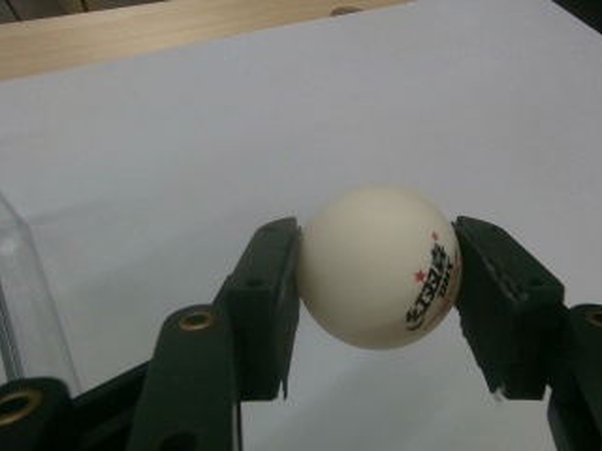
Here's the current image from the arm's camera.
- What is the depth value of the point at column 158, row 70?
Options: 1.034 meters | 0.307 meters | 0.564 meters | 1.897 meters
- 0.307 meters
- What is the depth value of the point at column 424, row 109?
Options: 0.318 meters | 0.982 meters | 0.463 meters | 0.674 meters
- 0.318 meters
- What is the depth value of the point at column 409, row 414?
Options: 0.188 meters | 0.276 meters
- 0.188 meters
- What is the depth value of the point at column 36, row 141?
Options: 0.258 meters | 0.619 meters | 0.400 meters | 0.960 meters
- 0.258 meters
